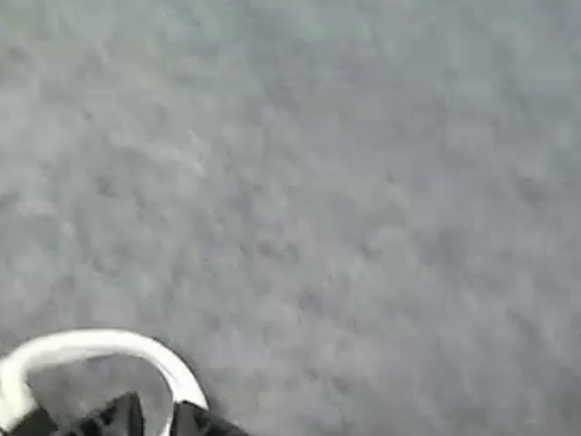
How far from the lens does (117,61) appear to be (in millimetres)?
304

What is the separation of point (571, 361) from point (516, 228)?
0.051 metres

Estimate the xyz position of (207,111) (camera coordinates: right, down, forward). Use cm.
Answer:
(-3.2, -4.1, 29.4)

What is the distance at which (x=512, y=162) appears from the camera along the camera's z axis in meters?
0.295

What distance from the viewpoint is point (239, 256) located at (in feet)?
0.855

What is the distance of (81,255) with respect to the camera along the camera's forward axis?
0.831 ft

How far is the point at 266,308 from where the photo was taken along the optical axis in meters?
0.251

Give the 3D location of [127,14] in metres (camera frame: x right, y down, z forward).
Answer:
(-0.068, -0.084, 0.318)

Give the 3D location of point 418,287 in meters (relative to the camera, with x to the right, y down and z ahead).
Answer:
(0.043, 0.024, 0.262)

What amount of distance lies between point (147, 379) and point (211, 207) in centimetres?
6.9

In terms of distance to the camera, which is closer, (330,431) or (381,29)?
(330,431)

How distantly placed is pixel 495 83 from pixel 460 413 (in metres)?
0.139

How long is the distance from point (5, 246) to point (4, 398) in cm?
5.8

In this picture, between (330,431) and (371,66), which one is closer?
(330,431)

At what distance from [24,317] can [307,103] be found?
0.136 m

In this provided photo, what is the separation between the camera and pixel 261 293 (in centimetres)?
25.4

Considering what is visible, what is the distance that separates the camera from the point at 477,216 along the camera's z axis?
0.281 meters

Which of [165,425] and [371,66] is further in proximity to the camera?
[371,66]

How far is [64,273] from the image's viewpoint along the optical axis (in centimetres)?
24.9

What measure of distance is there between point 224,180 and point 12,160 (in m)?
0.078

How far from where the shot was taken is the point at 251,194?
0.905 ft
